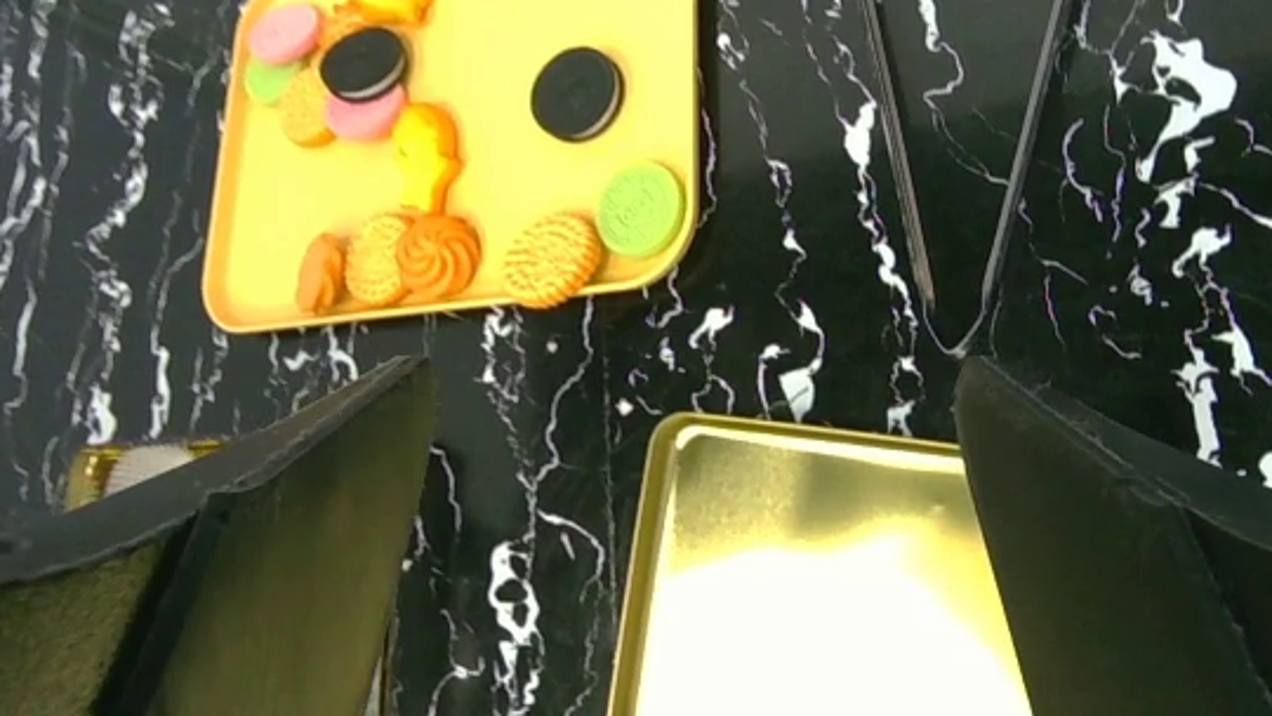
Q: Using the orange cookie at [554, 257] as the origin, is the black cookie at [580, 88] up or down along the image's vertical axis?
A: up
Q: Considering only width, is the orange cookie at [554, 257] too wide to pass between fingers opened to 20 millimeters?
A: yes
